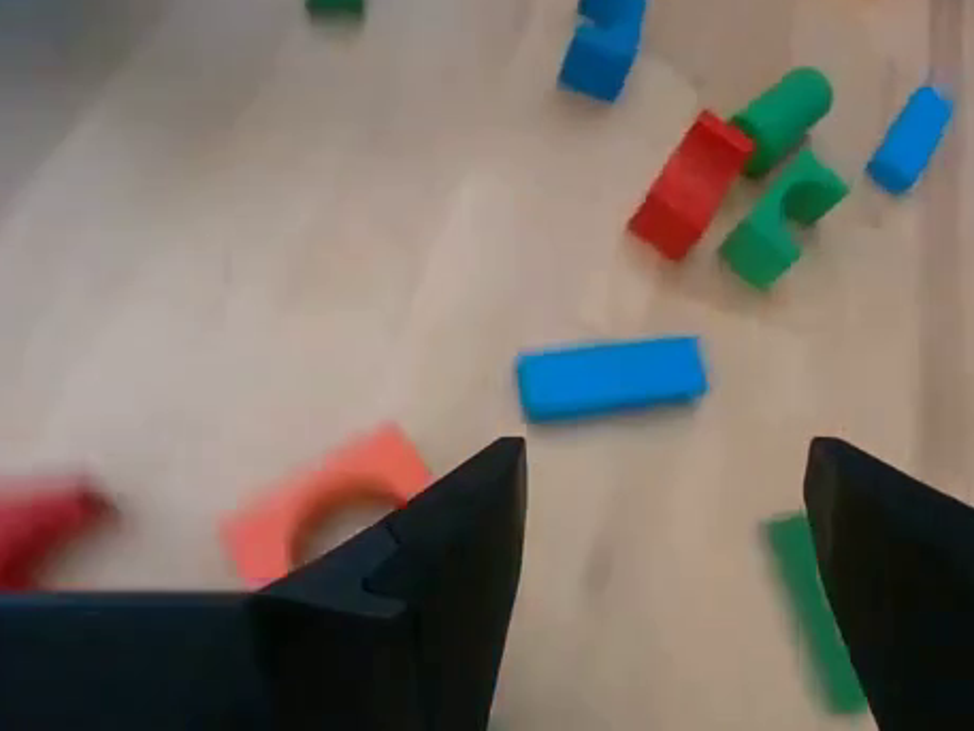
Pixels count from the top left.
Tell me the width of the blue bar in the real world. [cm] 2.7
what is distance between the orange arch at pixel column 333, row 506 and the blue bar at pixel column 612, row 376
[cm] 11.1
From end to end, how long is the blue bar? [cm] 7.7
